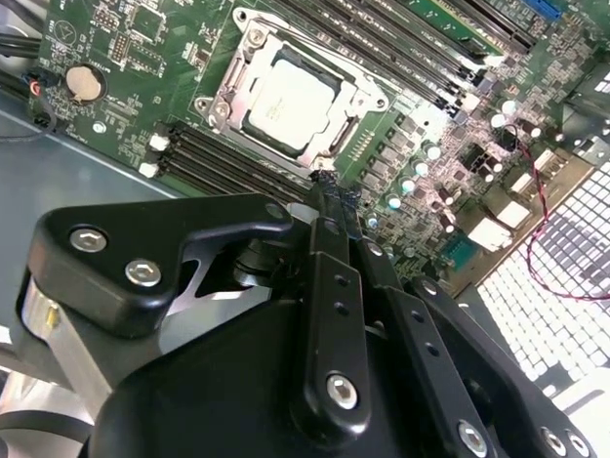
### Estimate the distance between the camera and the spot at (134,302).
67 mm

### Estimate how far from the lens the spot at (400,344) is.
84 mm

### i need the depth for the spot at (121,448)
49 mm

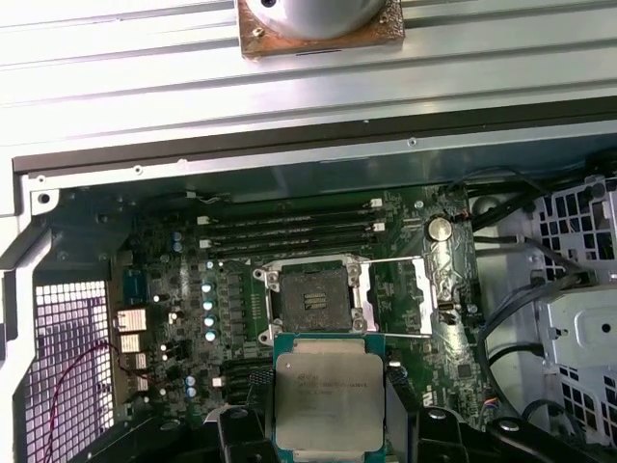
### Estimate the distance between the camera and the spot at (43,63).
369 mm

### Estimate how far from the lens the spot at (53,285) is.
241 mm

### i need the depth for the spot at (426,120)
188 mm

